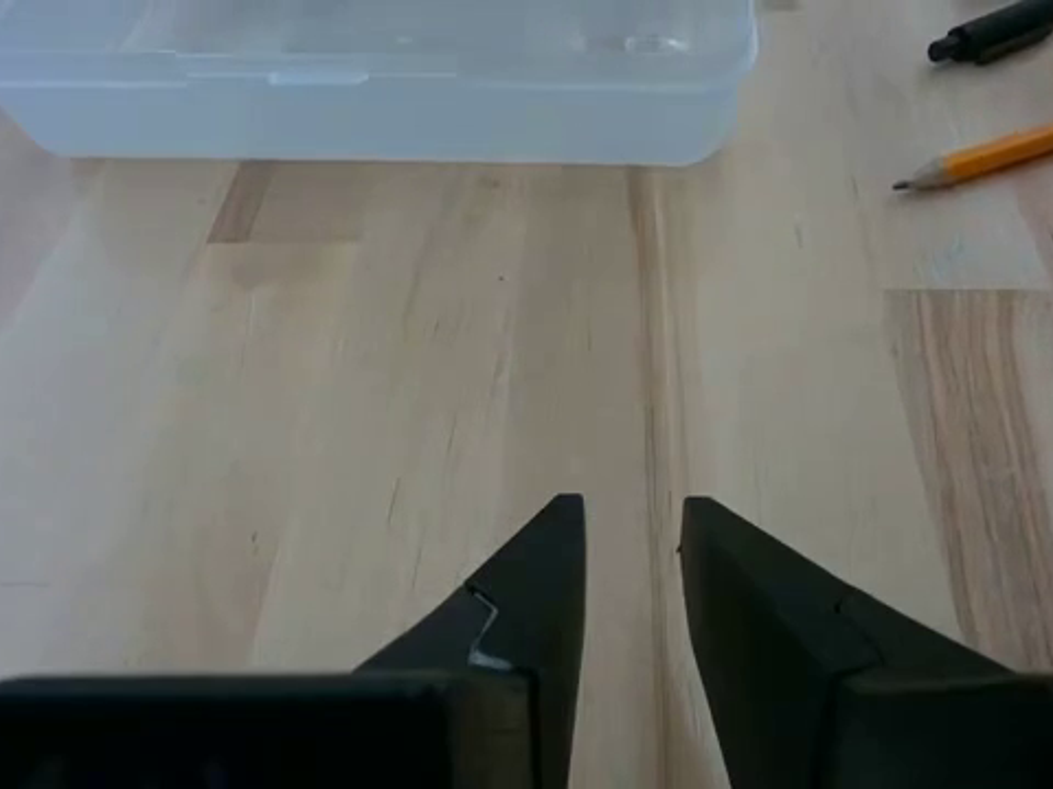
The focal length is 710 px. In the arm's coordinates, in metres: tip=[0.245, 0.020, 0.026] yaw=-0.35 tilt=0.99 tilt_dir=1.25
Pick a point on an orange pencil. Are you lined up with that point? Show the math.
Orange pencil: pixel (972, 163)
Going straight down, the gripper lands at: (630, 609)
Gap right in the picture ≈ 0.101 m
Gap up in the picture ≈ 0.119 m
Picture right, in the arm's axes = (cos(yaw), sin(yaw)) = (cos(-0.35), sin(-0.35)) = (0.939, -0.343)
Picture up, in the arm's axes = (-sin(yaw), cos(yaw)) = (0.343, 0.939)
Move = gap right × picture right + gap up × picture up = 0.101 × (0.939, -0.343) + 0.119 × (0.343, 0.939) = (0.136, 0.077) m
New position = tip + move = (0.245, 0.020) + (0.136, 0.077) = (0.381, 0.097) m
Distance to move = √(0.136² + 0.077²) = 0.156 m
Lined up (within 0.02 m)? 0.156 ≥ 0.02, so no
